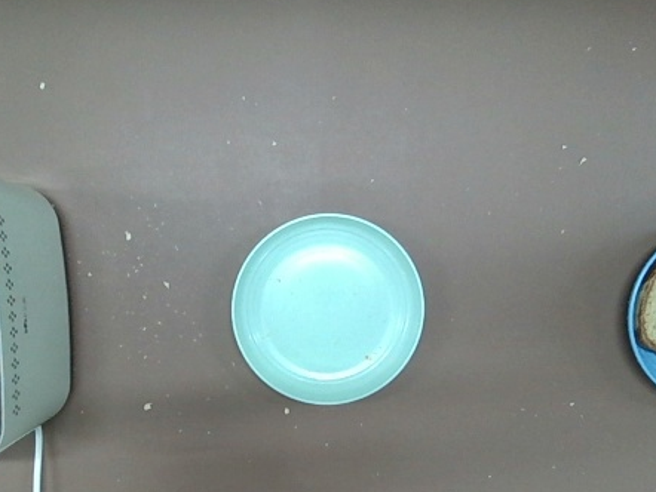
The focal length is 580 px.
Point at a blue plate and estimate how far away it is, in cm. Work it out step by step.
Location: (328, 303)
Endpoints: (232, 308), (423, 308)
Apparent size = 423 - 232 = 191 px
True size: about 19.8 cm
Depth = focal length * true size / apparent size = 580 * 19.8 / 191 = 60.1 cm
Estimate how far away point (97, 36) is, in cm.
58.9
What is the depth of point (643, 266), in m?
0.61
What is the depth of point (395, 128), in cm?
59.8
